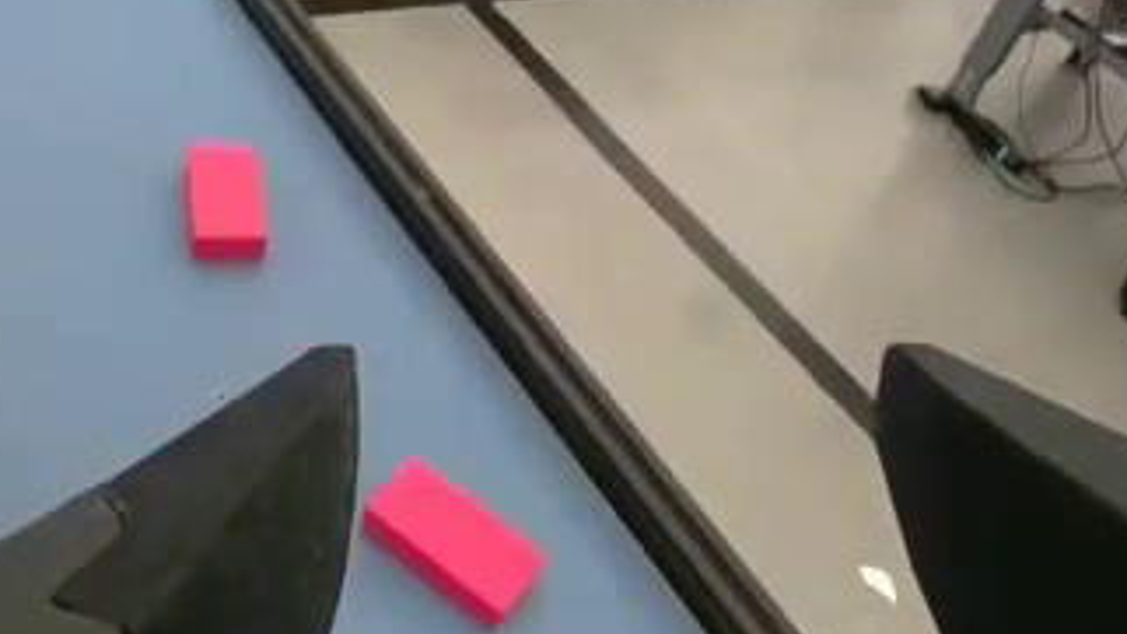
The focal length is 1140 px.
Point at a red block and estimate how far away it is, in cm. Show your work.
Location: (428, 523)
Endpoints: (385, 488), (523, 595)
Size in the image = √((523 - 385)² + (595 - 488)²) = 175 px
Actual size ≈ 5.9 cm
Depth = focal length · actual size / size in the image = 1140 · 5.9 / 175 = 38.4 cm
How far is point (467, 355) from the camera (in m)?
0.466
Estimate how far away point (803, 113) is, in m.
2.401
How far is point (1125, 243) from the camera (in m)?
2.378
